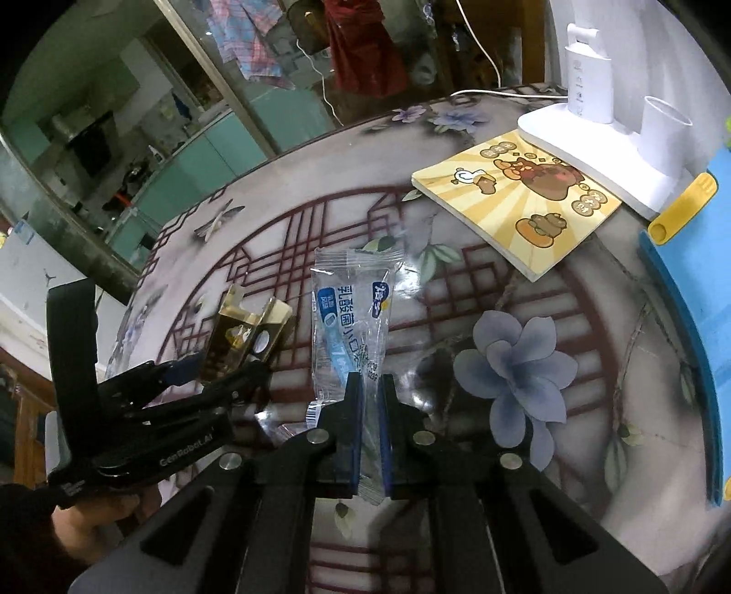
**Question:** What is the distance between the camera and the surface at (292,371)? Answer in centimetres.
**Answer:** 19.7 cm

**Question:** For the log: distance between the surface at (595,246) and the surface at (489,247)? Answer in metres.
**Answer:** 0.087 m

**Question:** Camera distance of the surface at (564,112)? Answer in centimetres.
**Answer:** 20.3 cm

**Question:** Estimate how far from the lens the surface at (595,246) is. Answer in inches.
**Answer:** 6.0 in

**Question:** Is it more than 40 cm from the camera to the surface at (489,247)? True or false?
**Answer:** false

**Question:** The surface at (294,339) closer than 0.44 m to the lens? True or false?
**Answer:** true

